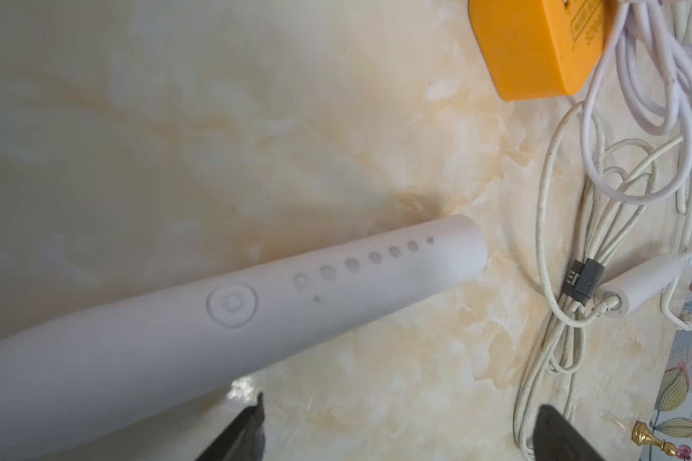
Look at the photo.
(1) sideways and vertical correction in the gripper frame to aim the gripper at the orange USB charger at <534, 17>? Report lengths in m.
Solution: It's 0.046 metres to the right and 0.090 metres up.
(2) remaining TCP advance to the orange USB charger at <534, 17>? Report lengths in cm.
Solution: Close to 8.0 centimetres.
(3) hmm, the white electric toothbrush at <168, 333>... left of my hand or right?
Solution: It's left for the white electric toothbrush at <168, 333>.
